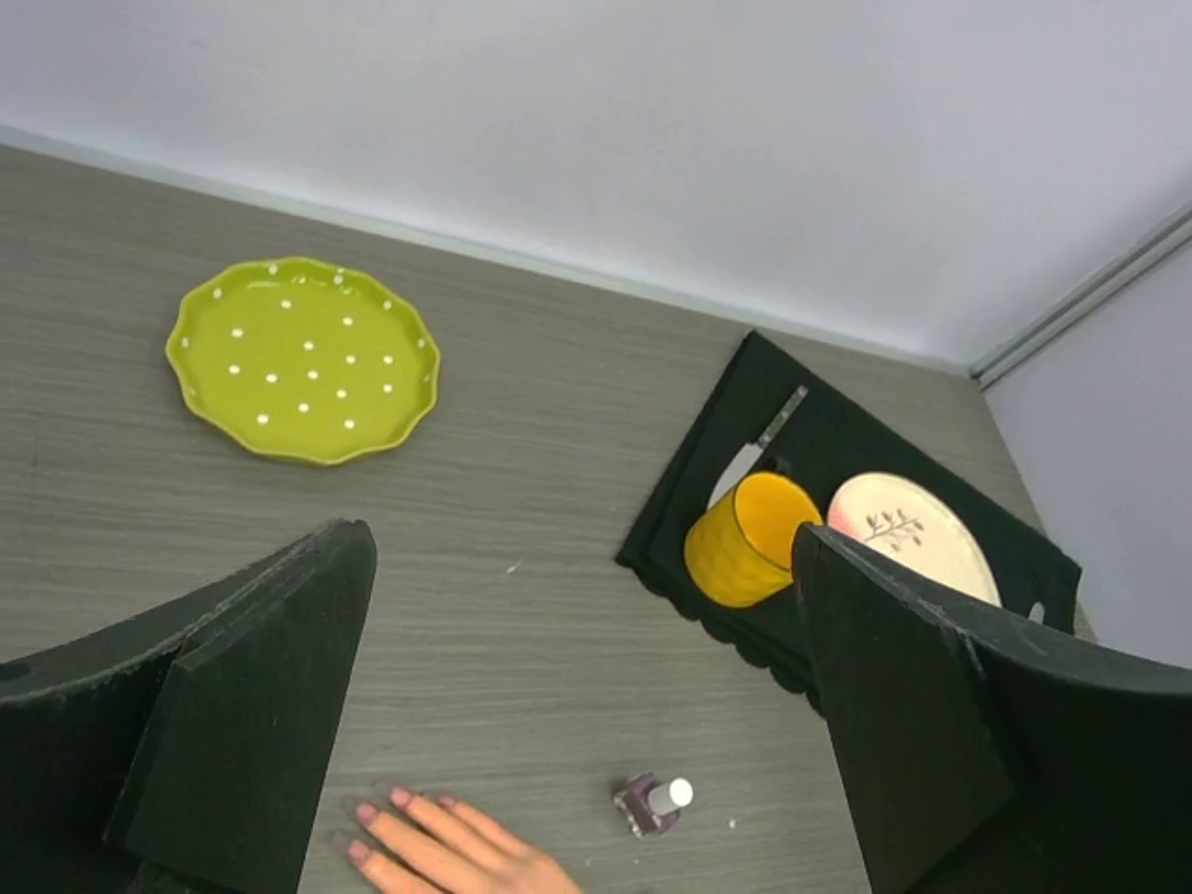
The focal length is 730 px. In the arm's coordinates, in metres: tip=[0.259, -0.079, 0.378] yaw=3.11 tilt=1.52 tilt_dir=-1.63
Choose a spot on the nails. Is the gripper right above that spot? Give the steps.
Nails: pixel (369, 814)
Going straight down, the gripper lands at: (338, 830)
Error right in the picture ≈ 0.015 m
Error up in the picture ≈ 0.008 m
Picture right, in the arm's axes = (cos(yaw), sin(yaw)) = (cos(3.11), sin(3.11)) = (-1.000, 0.032)
Picture up, in the arm's axes = (-sin(yaw), cos(yaw)) = (-0.032, -1.000)
Move = error right × picture right + error up × picture up = 0.015 × (-1.000, 0.032) + 0.008 × (-0.032, -1.000) = (-0.015, -0.008) m
New position = tip + move = (0.259, -0.079) + (-0.015, -0.008) = (0.244, -0.087) m
Distance to move = √((-0.015)² + (-0.008)²) = 0.017 m
Lined up (within 0.02 m)? 0.017 < 0.02, so yes
